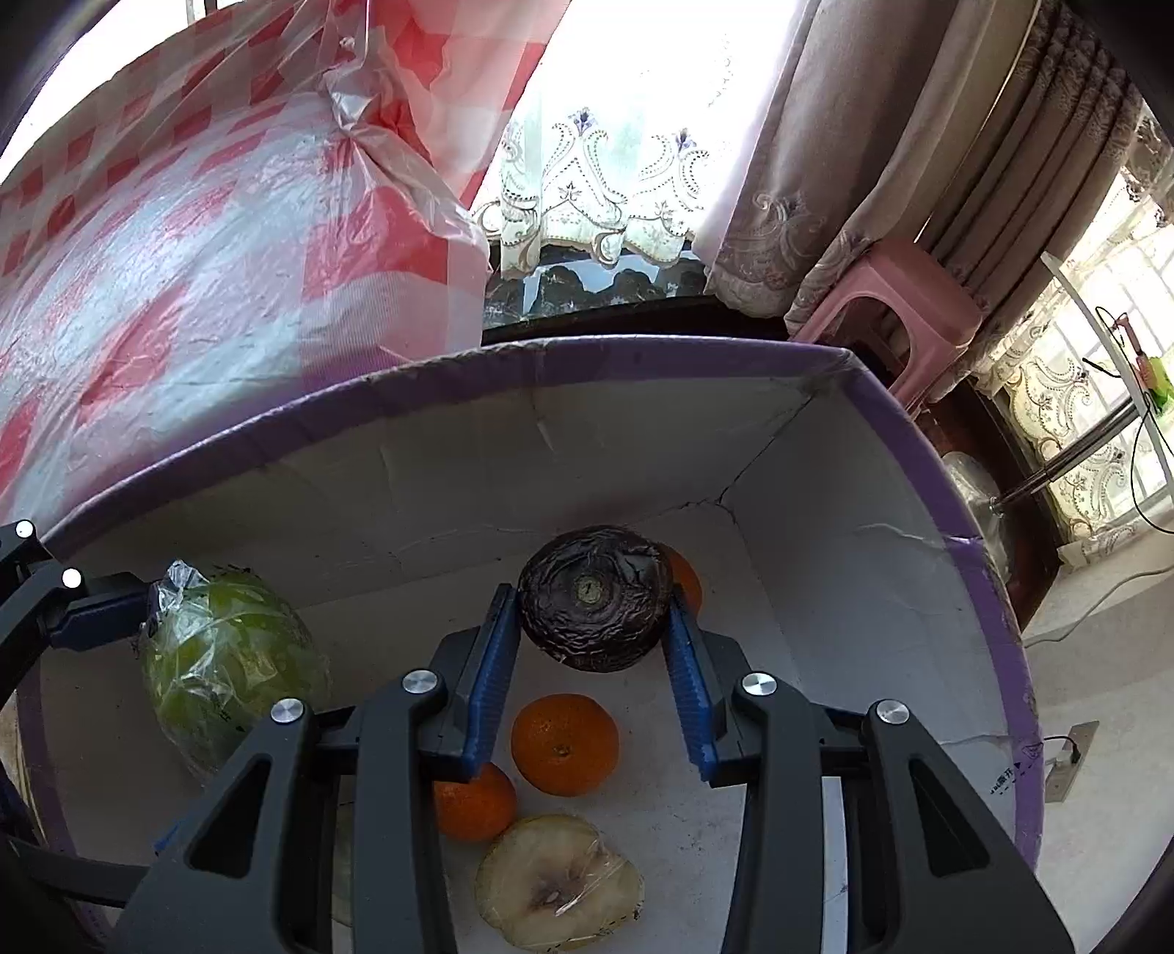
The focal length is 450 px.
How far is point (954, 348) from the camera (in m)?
0.625
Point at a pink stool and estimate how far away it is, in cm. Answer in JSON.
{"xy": [894, 273], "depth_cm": 64.7}
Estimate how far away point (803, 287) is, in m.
0.837
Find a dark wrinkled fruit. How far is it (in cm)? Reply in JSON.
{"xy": [596, 588], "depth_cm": 11.1}
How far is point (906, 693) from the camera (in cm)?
13.3
